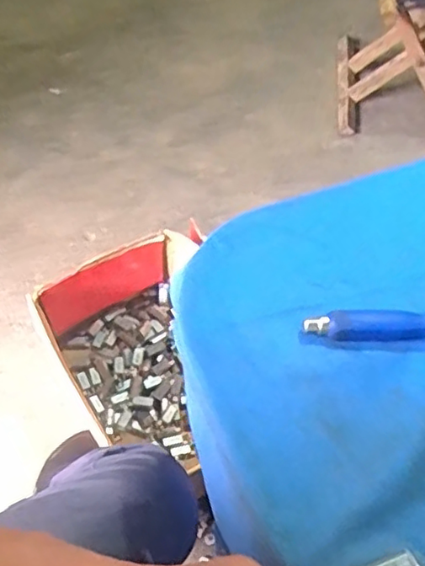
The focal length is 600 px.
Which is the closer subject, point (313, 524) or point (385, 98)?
point (313, 524)

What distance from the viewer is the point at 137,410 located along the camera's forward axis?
1019 millimetres

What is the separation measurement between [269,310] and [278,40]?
55.38 inches

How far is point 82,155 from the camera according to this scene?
1355 mm

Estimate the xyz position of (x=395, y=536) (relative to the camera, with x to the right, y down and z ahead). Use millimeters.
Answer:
(106, 147, 345)

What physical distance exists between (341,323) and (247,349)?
68 mm

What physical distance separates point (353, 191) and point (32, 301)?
644 mm

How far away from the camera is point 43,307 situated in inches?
39.20

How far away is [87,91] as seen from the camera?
149.3cm

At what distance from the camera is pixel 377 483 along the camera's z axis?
361mm

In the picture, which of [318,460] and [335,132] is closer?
[318,460]

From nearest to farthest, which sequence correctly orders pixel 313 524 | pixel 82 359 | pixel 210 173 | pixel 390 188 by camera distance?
1. pixel 313 524
2. pixel 390 188
3. pixel 82 359
4. pixel 210 173

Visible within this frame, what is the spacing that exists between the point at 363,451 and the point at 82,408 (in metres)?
0.728

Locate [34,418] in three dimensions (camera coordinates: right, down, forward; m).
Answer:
(-0.312, 0.237, 1.023)

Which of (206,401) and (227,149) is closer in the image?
(206,401)

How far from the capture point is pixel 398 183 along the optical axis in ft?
1.601

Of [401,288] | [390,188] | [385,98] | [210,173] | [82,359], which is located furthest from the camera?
[385,98]

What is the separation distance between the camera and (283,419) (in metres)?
0.381

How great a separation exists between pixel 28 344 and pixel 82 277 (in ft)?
0.569

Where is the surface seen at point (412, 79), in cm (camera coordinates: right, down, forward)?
(46.8, -47.5, 148.6)

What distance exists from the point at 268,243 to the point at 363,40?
1344 mm

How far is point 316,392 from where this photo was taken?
39.5 centimetres

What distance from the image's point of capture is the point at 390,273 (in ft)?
1.458
